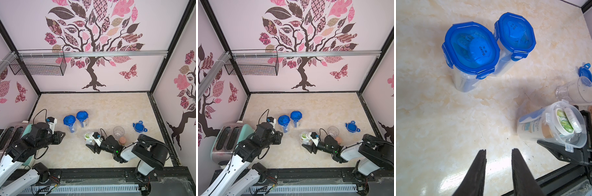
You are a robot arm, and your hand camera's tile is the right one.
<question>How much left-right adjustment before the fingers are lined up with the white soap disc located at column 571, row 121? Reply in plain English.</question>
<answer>Relative to the jaws, the side-to-side position of the white soap disc located at column 571, row 121 is 13.3 centimetres right.</answer>
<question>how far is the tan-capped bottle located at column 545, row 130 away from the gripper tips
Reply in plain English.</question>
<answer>From the fingertips, the distance to the tan-capped bottle located at column 545, row 130 comes to 15.1 centimetres.</answer>
